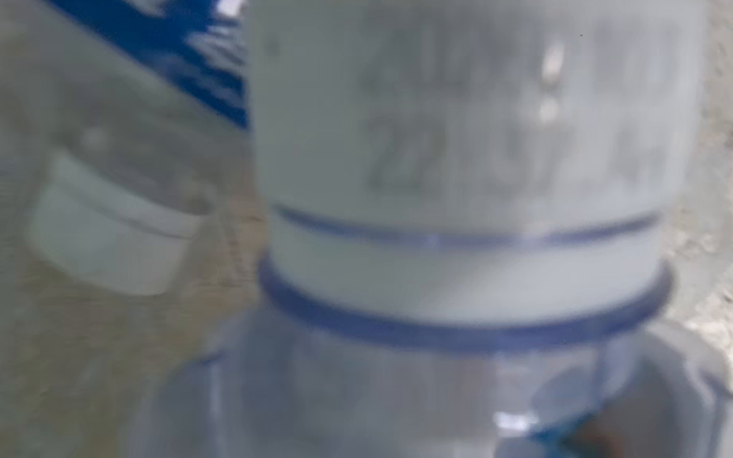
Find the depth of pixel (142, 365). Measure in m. 0.167
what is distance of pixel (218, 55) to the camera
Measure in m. 0.100
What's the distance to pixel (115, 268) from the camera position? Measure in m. 0.168
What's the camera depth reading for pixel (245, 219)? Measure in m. 0.161
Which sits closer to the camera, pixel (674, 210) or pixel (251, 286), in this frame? pixel (674, 210)
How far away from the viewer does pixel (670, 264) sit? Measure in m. 0.140
